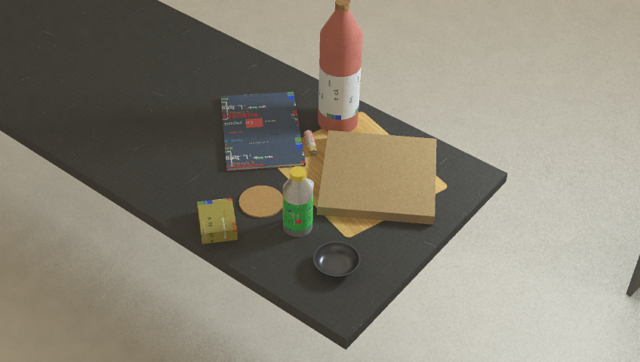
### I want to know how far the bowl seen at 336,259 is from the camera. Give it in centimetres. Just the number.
190

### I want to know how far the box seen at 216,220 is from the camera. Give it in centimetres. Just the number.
194

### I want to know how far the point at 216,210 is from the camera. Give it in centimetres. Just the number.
196

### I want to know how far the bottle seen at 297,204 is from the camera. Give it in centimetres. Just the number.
189

